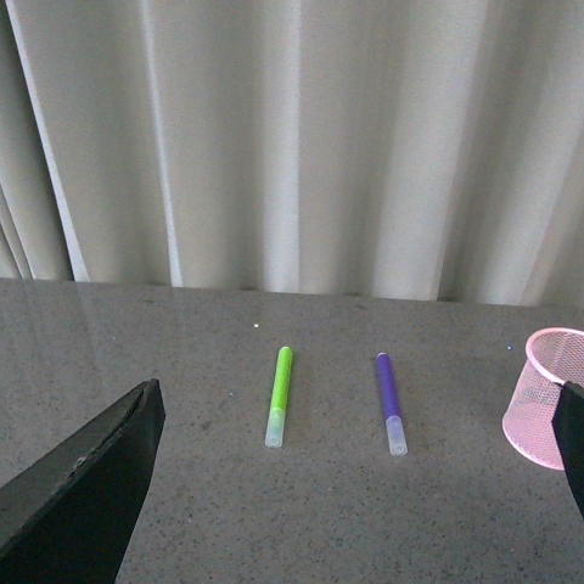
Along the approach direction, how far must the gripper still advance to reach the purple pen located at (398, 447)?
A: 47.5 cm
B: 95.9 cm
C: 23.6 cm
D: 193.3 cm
C
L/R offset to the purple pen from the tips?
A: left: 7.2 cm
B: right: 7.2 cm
B
